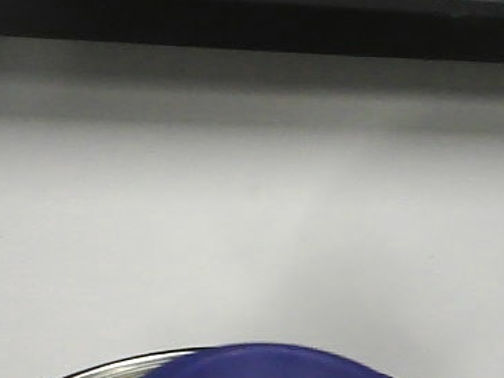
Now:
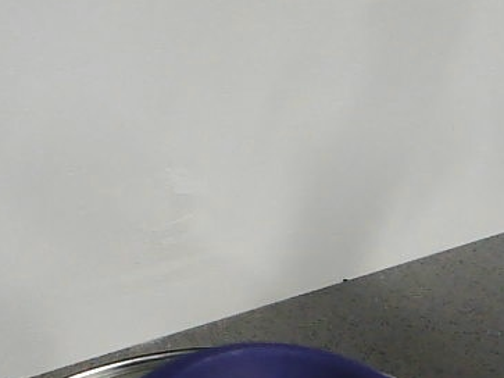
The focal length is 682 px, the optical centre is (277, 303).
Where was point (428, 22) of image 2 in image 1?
out of view
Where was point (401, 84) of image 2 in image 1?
out of view
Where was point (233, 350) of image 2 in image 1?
moved
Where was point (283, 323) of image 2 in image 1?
out of view
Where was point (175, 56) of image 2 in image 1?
out of view
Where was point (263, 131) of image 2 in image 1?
out of view
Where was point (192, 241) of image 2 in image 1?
out of view
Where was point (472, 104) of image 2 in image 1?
out of view
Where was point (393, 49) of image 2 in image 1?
out of view
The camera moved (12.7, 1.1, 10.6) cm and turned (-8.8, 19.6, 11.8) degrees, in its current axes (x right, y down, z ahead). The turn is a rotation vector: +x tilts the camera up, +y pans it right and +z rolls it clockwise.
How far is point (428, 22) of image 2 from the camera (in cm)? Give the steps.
In image 1: out of view, so can't triangulate
Depth ≈ 43.5 cm
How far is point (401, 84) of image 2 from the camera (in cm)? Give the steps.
In image 1: out of view, so can't triangulate
Depth ≈ 44.9 cm
